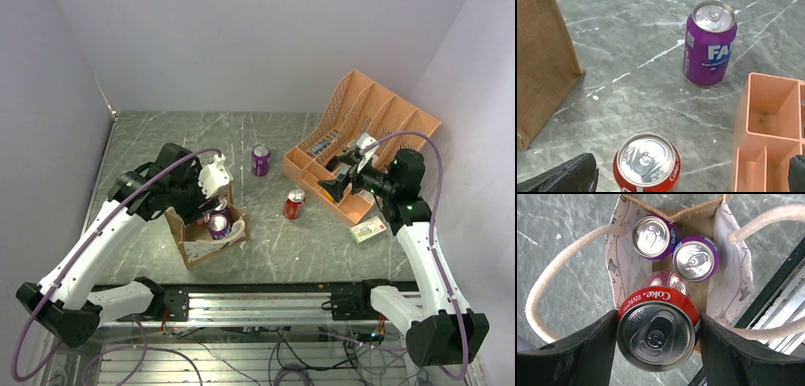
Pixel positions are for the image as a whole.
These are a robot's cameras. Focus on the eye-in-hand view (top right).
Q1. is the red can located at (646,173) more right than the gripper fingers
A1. no

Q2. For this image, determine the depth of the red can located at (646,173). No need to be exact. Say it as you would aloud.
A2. thirty centimetres

